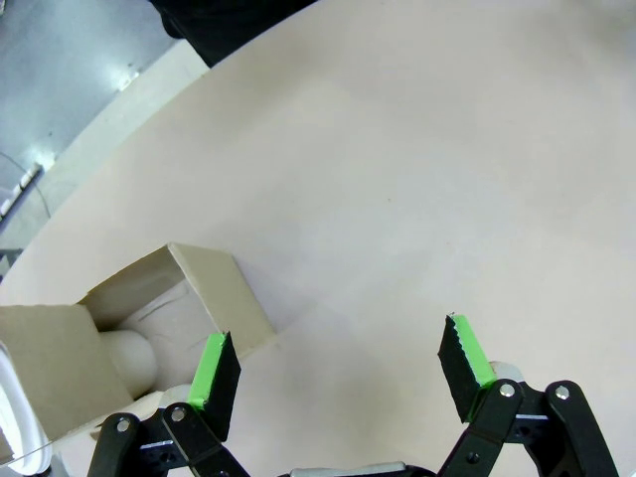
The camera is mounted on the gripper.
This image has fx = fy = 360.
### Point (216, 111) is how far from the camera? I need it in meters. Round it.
0.33 m.

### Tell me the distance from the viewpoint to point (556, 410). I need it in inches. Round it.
3 in.

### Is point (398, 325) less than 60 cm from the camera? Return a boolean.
True

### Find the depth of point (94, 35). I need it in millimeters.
1596 mm.

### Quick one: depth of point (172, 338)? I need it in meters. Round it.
0.30 m.

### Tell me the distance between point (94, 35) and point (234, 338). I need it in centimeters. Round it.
229 cm.

